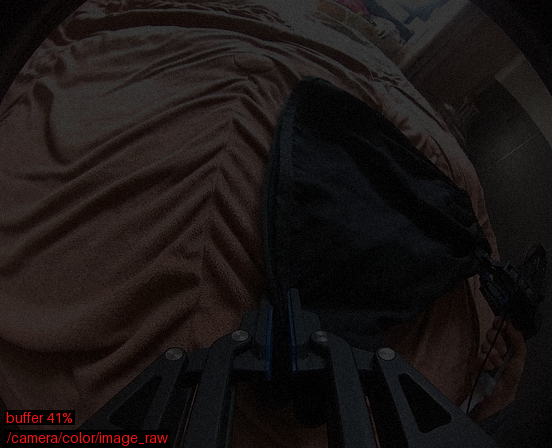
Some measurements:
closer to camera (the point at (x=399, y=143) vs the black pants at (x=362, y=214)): the black pants at (x=362, y=214)
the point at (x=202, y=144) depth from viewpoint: 14.5 cm
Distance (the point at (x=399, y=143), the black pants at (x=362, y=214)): 15.1 cm
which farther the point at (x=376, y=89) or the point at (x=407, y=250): the point at (x=376, y=89)
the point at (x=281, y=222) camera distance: 13.5 cm
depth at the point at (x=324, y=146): 19.1 cm
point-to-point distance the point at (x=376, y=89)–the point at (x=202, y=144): 34.8 cm
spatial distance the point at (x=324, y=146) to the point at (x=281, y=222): 10.9 cm
